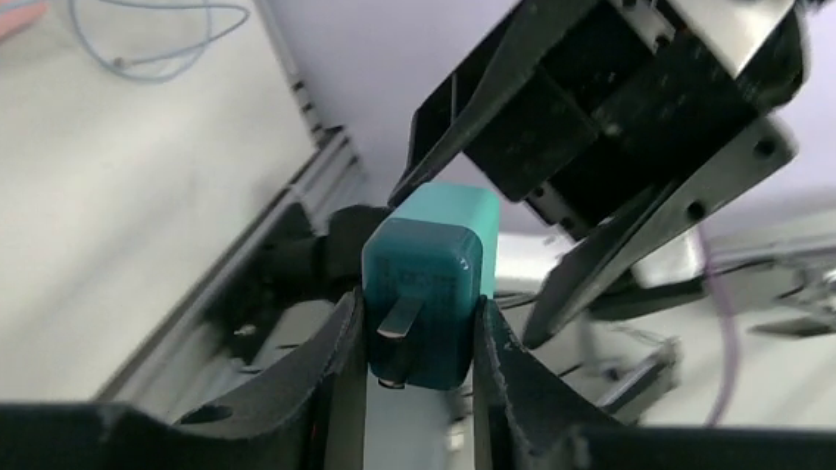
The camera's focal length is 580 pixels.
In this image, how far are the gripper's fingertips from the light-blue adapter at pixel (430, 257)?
2.5 centimetres
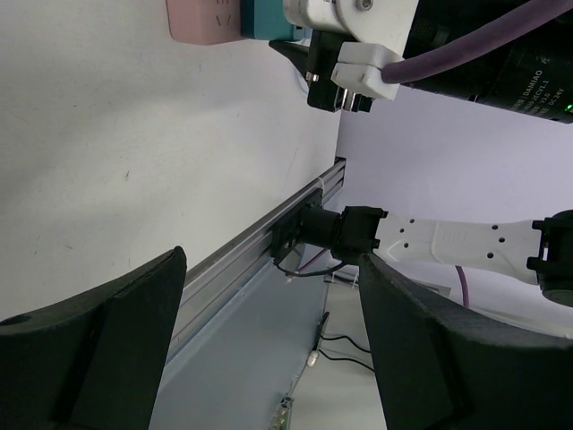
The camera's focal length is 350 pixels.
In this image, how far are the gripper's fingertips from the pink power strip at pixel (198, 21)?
17.4 centimetres
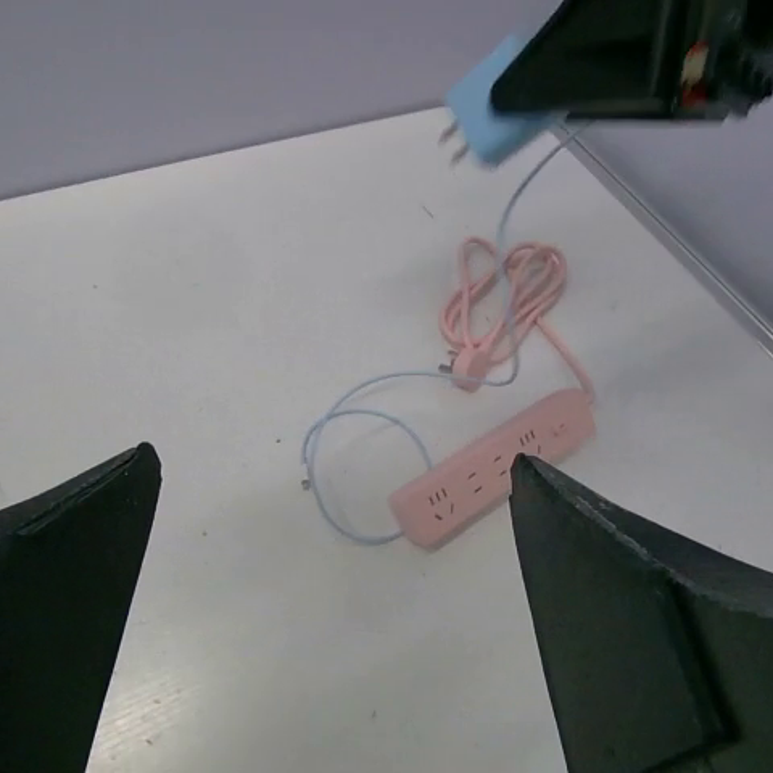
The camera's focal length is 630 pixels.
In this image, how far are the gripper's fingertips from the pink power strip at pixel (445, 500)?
35.6 centimetres
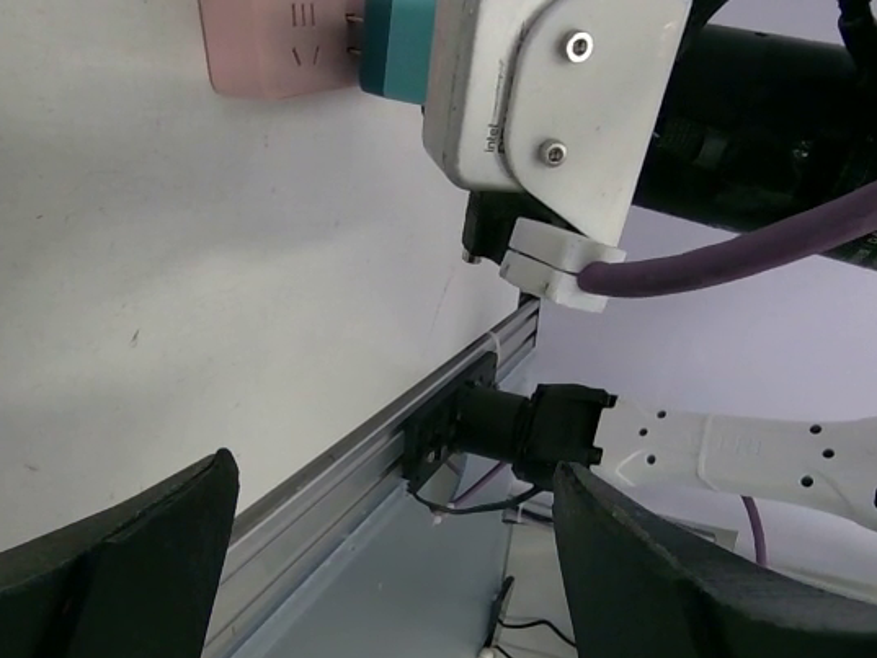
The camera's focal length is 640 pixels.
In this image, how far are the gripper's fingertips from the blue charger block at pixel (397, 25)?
19.9 centimetres
